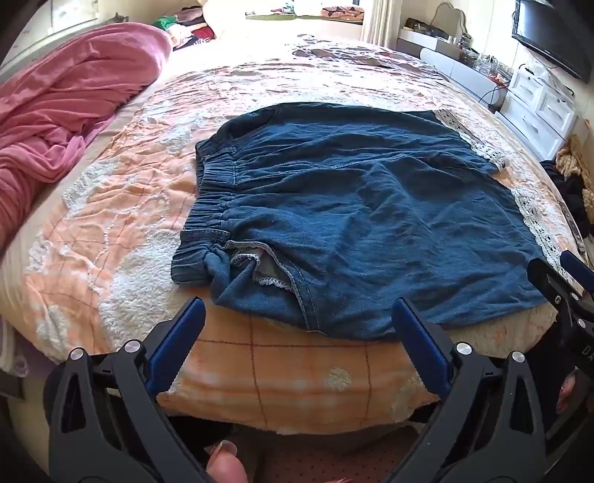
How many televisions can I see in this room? There is one television.
Tell me how far into the scene point (228, 174) sits, measured from the camera. Answer in millimeters. Reply in plain English. From the lens, point (228, 174) is about 222 mm away.
depth from camera for point (477, 350)
Answer in millimeters. Reply in plain English. Seen from the camera, point (477, 350) lies at a depth of 134 mm.
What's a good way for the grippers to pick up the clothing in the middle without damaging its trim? Pinch the elastic waistband, avoiding the lace
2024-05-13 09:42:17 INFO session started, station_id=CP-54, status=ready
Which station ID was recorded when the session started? CP-54
So is point (340, 276) further from the camera than 300 mm, would you say? no
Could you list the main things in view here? Bed, denim garment, pink fabric, drawers, TV, grippers, piled clothes
Tell which is farther away: the bed at (111, 208) or point (464, 260). Reply in plain English. Of the bed at (111, 208) and point (464, 260), the one farther from the camera is the bed at (111, 208).
